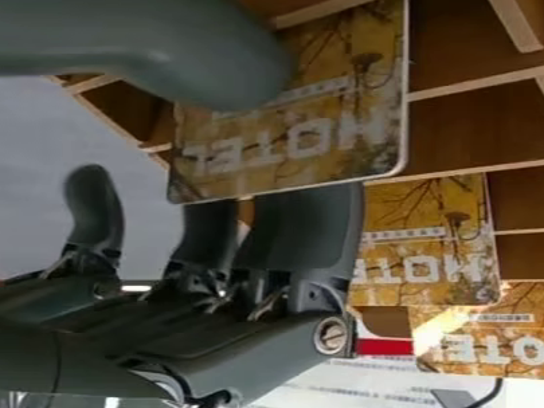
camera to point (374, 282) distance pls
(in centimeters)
18.2
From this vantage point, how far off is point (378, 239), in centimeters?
18.1
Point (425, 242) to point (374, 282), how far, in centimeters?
2.0
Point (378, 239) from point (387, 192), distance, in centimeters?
1.4
